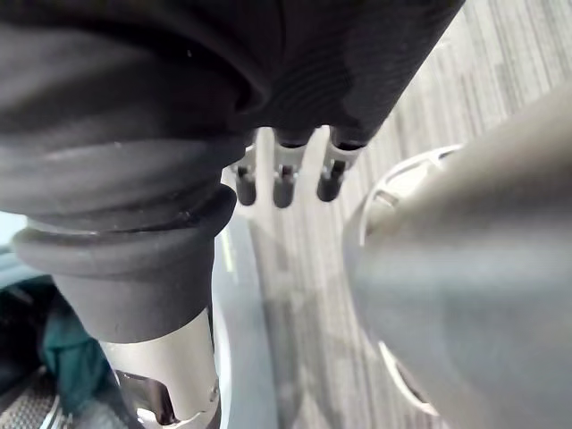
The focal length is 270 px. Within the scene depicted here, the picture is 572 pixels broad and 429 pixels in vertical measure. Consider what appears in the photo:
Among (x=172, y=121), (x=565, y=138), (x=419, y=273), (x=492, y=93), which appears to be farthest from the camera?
(x=492, y=93)

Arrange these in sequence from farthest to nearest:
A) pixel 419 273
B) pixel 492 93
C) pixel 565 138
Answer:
pixel 492 93, pixel 419 273, pixel 565 138

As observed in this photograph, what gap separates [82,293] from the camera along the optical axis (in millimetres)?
63

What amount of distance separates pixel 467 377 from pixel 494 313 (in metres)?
0.028

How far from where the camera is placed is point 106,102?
4.0 centimetres

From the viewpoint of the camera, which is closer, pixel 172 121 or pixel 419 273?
pixel 172 121

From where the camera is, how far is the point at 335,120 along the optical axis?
8.9cm

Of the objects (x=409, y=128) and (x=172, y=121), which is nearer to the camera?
(x=172, y=121)

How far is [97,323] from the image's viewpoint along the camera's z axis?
70 millimetres

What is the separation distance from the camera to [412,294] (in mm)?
111

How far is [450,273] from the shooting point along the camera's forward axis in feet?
0.304

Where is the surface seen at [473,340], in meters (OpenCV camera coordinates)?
(0.062, 0.036, 0.085)

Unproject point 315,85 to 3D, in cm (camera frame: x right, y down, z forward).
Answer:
(0.9, -3.5, 6.6)

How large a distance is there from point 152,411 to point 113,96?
108 mm

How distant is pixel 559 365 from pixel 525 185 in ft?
0.154

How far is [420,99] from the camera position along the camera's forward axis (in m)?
0.568

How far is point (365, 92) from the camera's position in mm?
76

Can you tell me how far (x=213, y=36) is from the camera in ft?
0.126

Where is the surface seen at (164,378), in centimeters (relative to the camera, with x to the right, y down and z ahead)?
(-3.7, 4.9, 8.7)

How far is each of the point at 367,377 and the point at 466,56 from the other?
0.698 meters

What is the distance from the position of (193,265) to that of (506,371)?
9.2 cm

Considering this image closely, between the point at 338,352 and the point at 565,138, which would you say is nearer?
the point at 565,138

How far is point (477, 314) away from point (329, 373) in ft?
2.052
